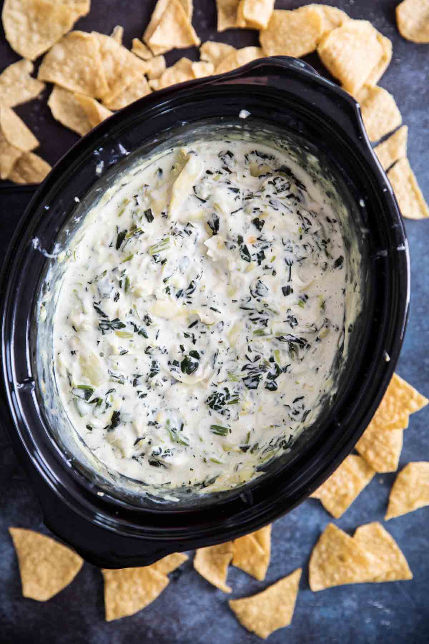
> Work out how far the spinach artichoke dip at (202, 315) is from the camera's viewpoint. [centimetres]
Close to 58.4 cm.
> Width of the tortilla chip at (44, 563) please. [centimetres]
My estimate is 5.6 cm.
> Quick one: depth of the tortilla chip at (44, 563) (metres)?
Roughly 0.656 m from the viewpoint.
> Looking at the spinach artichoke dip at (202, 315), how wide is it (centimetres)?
It's about 18.5 cm across.
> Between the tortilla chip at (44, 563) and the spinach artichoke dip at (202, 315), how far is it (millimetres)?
That's roughly 226 mm.
